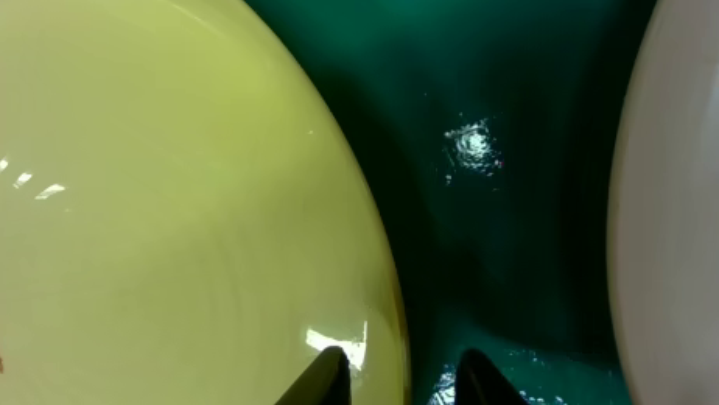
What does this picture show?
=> A close-up of a glossy yellow plate-like object and a pale one on a shiny dark green surface, with two dark gripper tips at the bottom edge.
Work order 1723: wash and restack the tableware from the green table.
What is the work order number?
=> 1723
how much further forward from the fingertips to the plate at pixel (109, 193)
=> approx. 1.7 inches
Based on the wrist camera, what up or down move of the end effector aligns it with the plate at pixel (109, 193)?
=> up: 0.7 inches
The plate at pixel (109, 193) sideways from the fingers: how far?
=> left: 2.9 inches
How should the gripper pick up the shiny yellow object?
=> Gently, by its rim
